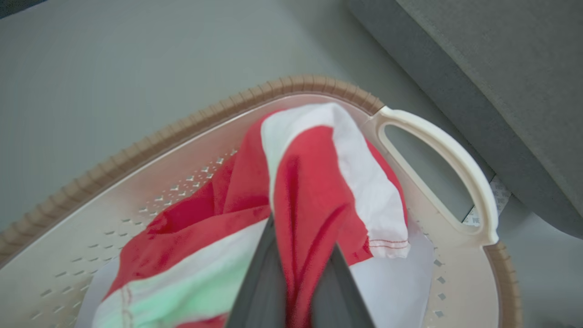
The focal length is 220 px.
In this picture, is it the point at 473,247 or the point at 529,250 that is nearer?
the point at 473,247

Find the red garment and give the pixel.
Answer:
(319, 181)

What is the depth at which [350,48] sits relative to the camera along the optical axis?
0.360 metres

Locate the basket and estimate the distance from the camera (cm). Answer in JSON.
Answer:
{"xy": [136, 151], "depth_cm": 12.8}

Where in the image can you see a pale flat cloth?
(396,277)

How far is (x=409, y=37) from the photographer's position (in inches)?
10.40

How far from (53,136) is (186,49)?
19.6 cm

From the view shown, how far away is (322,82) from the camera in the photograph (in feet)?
0.489

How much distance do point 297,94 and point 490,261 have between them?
6.67 inches

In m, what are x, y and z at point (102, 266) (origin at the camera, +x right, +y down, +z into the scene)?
(-0.151, 0.074, 0.172)

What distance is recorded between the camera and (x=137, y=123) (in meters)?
0.271

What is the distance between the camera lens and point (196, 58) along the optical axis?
1.010 feet

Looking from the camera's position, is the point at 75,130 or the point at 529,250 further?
the point at 529,250

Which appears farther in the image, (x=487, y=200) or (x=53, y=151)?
(x=53, y=151)

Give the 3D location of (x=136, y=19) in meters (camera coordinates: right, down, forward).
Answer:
(-0.223, -0.223, 0.307)

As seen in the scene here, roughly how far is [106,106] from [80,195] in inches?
8.30

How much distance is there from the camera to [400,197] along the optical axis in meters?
0.160

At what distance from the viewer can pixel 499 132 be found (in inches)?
9.84

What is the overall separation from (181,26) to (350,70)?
26.1 centimetres

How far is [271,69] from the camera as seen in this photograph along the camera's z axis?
32.4 centimetres
